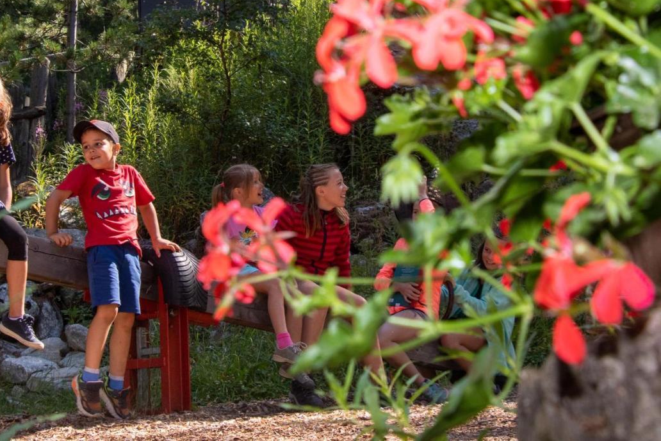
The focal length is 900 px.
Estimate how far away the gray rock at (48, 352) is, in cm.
696.5
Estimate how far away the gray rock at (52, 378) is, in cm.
630.1
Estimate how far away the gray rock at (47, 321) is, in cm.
735.2
